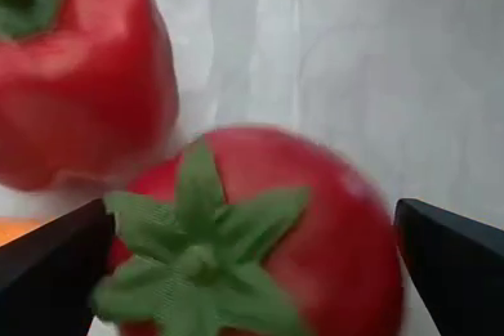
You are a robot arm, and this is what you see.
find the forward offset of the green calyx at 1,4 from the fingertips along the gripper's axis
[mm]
7 millimetres

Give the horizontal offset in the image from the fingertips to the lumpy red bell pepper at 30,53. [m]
Left 0.054 metres

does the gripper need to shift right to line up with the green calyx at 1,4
No

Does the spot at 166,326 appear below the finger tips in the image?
Yes

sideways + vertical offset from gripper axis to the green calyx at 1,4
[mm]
Left 61 millimetres, up 55 millimetres

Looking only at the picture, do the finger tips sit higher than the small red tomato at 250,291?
Yes

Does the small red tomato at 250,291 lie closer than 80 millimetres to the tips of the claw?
Yes

